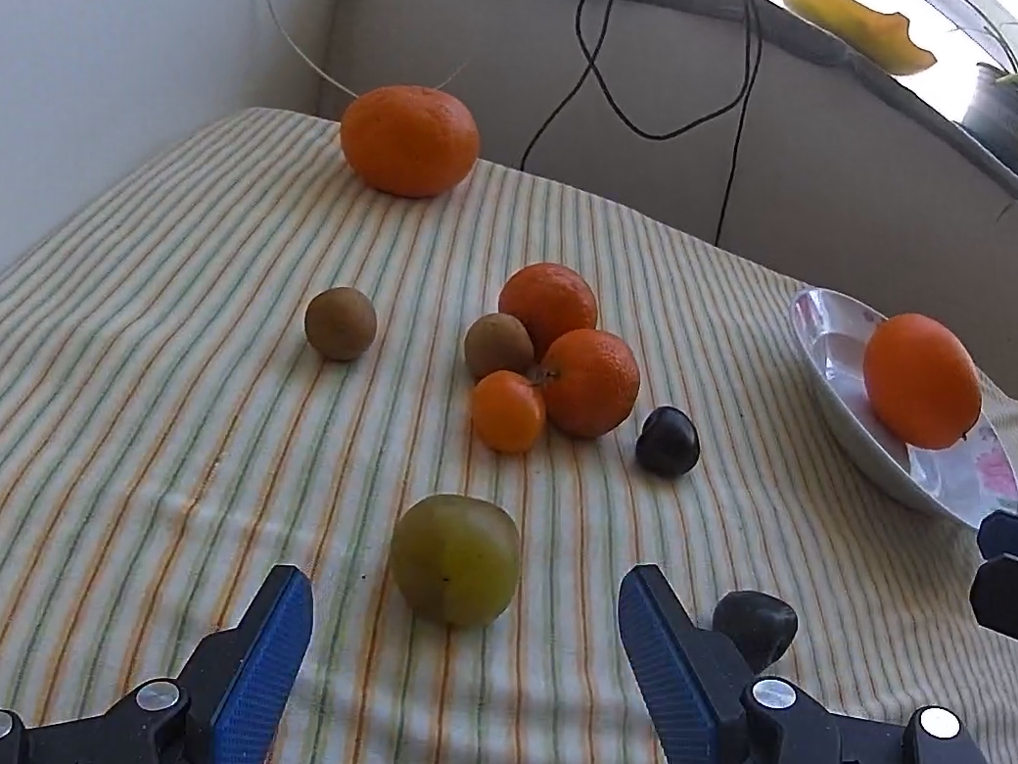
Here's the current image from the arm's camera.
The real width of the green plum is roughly 3 cm.
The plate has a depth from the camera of 29 cm.
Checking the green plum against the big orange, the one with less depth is the green plum.
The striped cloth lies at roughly 15 cm from the camera.
